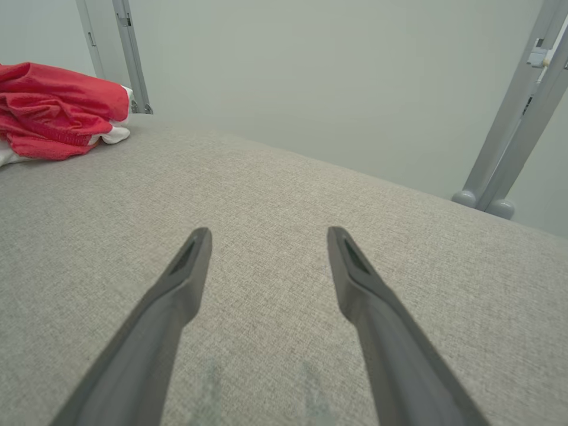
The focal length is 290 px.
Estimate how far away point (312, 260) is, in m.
0.212
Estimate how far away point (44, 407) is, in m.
0.139
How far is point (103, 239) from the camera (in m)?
0.233
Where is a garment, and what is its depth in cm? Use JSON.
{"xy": [29, 113], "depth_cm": 32.6}
